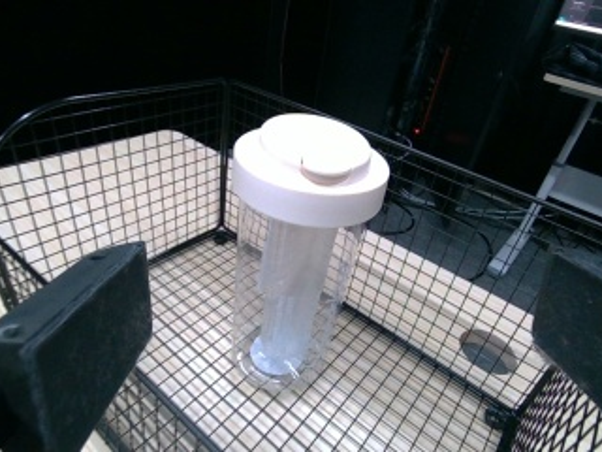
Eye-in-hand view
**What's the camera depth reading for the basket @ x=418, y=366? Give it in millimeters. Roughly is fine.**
330 millimeters, roughly.

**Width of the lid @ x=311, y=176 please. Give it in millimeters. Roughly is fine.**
About 79 millimeters.

